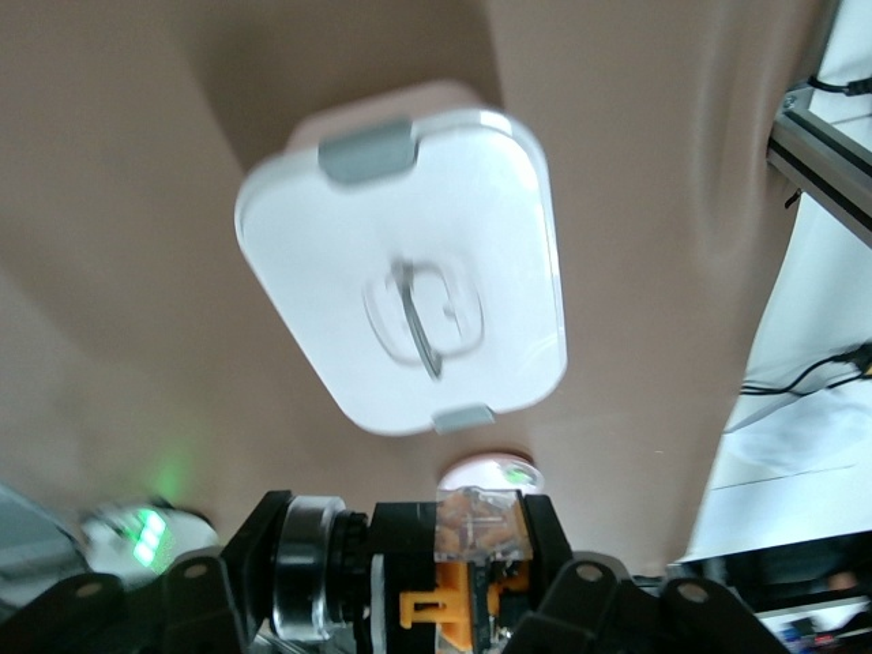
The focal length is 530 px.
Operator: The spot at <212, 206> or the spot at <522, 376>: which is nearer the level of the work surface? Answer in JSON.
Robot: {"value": "spot at <212, 206>"}
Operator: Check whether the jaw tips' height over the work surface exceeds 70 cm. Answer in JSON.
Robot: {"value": false}
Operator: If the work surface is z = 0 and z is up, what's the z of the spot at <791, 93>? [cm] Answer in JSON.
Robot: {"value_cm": 0.0}
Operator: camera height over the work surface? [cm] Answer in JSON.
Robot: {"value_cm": 49.3}
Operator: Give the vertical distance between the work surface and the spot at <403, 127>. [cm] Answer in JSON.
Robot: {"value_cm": 15.0}
